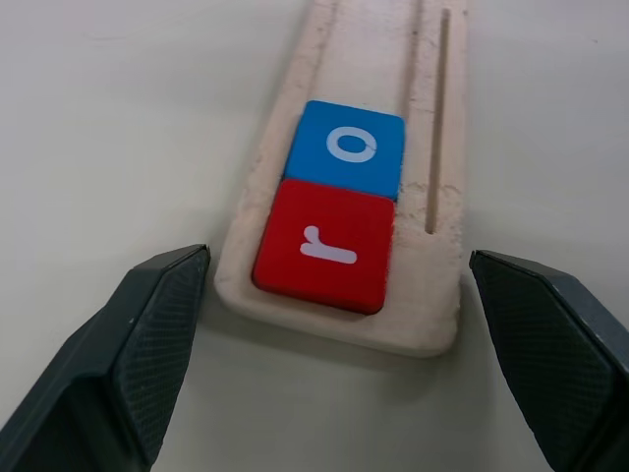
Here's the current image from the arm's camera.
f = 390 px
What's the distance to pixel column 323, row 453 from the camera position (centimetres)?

8.2 cm

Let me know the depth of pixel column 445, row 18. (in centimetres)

14.4 cm

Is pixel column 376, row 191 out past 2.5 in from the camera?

yes

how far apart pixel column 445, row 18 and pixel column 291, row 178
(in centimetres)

9.9 cm

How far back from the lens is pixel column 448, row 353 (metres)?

0.094 m

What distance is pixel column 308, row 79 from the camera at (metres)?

0.124 m

